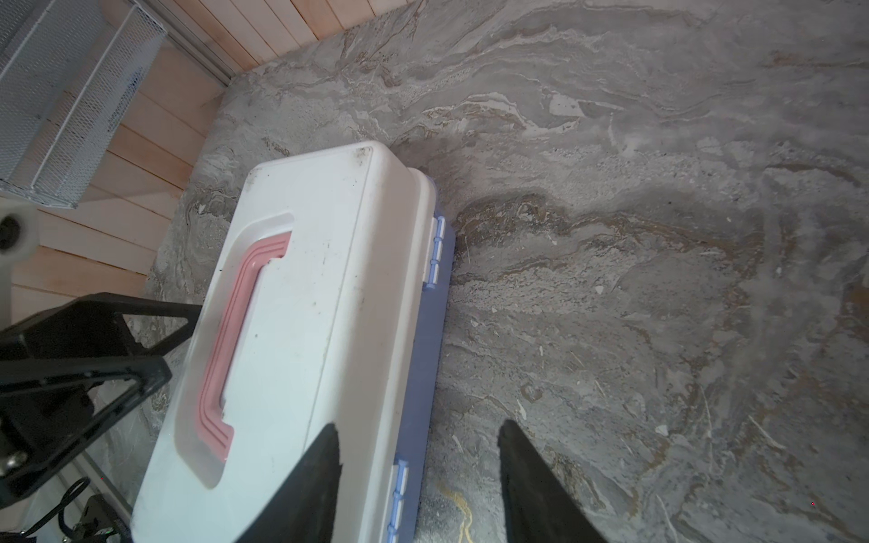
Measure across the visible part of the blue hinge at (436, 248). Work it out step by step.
Actual span: about 5.0 cm
Opposite edges: (429, 289), (443, 217)
Span in pixels = sqrt((443 - 429)^2 + (289 - 217)^2) = 73 px
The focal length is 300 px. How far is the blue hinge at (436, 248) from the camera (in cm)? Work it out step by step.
Distance from the camera = focal length * actual span / span in pixels = 300 * 5.0 / 73 = 20.5 cm
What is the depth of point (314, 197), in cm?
19.9
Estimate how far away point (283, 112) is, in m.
0.517
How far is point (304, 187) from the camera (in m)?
0.206
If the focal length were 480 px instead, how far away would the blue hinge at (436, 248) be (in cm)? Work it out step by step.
Distance from the camera = focal length * actual span / span in pixels = 480 * 5.0 / 73 = 32.9 cm
